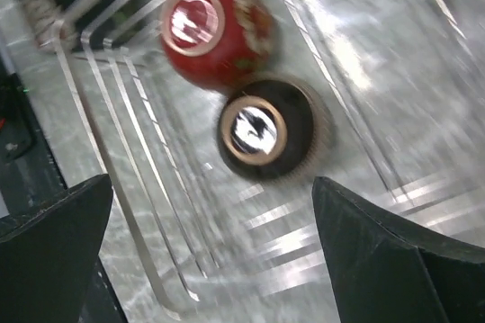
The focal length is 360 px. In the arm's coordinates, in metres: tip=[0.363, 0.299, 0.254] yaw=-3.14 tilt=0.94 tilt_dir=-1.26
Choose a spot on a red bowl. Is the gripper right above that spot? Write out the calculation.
Red bowl: at (217, 40)
Where the gripper would land: (292, 162)
Gap right in the picture ≈ -0.062 m
Gap up in the picture ≈ 0.106 m
Picture right, in the arm's axes = (cos(yaw), sin(yaw)) = (cos(-3.14), sin(-3.14)) = (-1.000, -0.002)
Picture up, in the arm's axes = (-sin(yaw), cos(yaw)) = (0.002, -1.000)
Move = gap right × picture right + gap up × picture up = -0.062 × (-1.000, -0.002) + 0.106 × (0.002, -1.000) = (0.062, -0.106) m
Goal = tip + move = (0.363, 0.299) + (0.062, -0.106) = (0.425, 0.193) m
Distance to move = √(0.062² + (-0.106)²) = 0.123 m
Lined up (within 0.02 m)? 0.123 ≥ 0.02, so no
